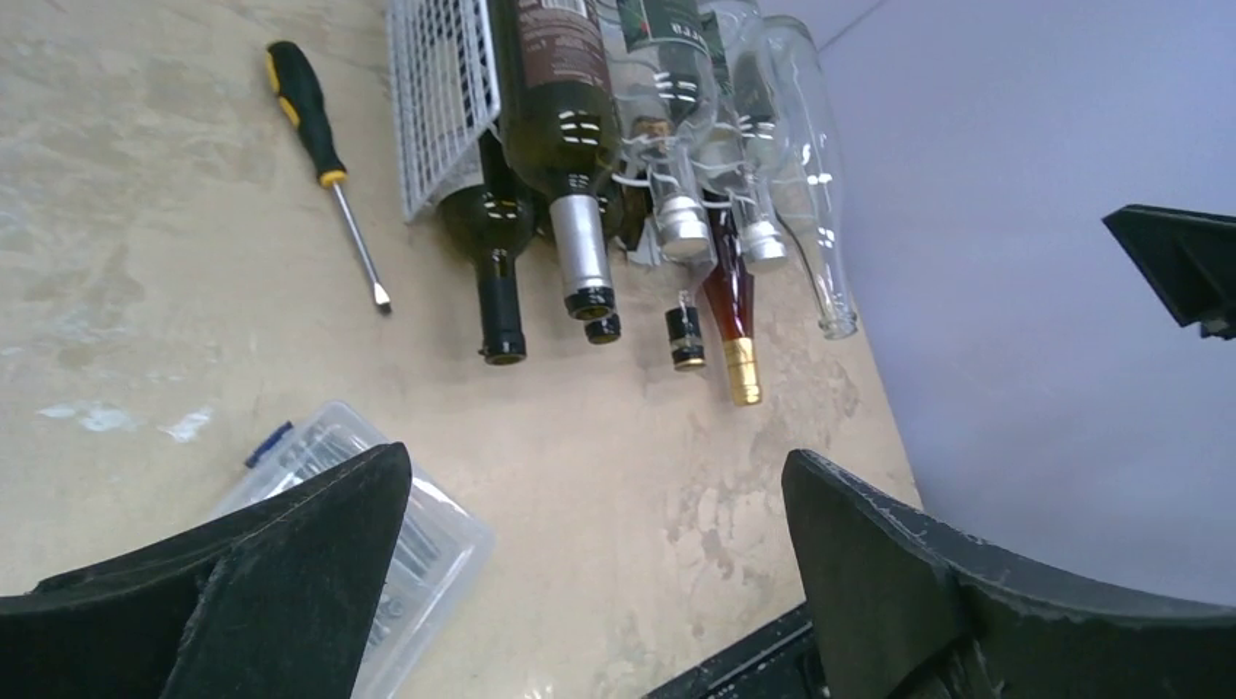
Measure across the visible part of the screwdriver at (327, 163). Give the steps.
Actual span ~ 19.8 cm
Edge pixels: (277, 41), (390, 312)
Apparent span = sqrt((390 - 277)**2 + (312 - 41)**2) = 294 px
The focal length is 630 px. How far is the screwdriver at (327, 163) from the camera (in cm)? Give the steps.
Depth = focal length * actual span / apparent span = 630 * 19.8 / 294 = 42.4 cm
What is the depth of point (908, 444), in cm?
88.8
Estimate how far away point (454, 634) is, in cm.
40.4
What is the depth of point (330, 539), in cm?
10.7
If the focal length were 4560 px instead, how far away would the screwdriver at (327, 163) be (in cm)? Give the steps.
Depth = focal length * actual span / apparent span = 4560 * 19.8 / 294 = 307.1 cm
